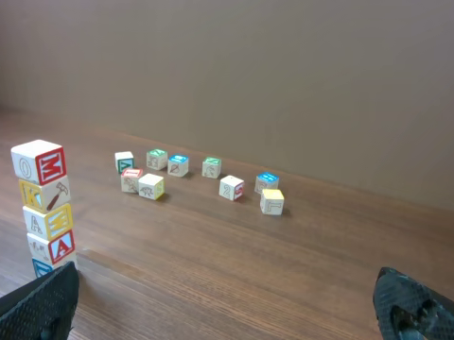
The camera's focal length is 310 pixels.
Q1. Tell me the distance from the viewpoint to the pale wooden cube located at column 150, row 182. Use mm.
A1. 489 mm

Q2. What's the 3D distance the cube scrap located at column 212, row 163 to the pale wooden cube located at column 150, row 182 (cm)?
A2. 13.6 cm

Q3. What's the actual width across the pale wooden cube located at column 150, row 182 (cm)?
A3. 3.9 cm

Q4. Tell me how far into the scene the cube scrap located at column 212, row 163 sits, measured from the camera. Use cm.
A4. 58.3 cm

